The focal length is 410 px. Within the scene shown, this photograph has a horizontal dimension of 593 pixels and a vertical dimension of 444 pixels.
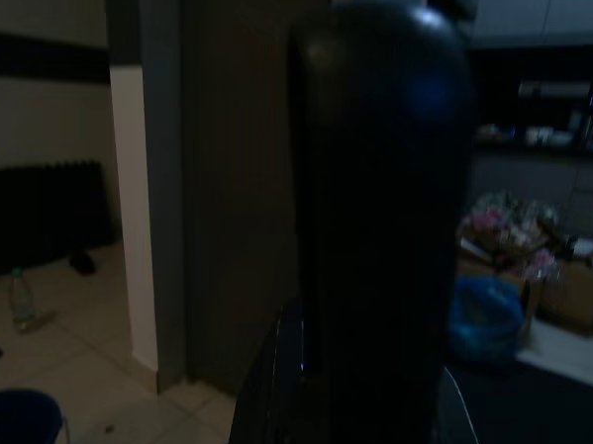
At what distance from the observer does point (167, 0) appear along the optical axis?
1.009m

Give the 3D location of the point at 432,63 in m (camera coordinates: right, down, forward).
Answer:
(0.017, -0.020, 0.051)

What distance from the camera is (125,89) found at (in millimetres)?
1040

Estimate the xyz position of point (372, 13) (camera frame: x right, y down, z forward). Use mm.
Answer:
(10, -27, 52)

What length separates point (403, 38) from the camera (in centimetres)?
5.1

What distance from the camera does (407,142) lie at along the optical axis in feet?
0.169

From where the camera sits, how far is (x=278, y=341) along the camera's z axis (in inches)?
3.23

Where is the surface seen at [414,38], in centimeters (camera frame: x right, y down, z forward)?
(1.5, -2.4, 5.1)

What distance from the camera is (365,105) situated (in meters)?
0.051

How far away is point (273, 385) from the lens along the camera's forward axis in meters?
0.073

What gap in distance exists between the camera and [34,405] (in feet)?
2.953

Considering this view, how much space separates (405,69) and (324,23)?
0.041 feet

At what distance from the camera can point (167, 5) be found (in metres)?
1.011
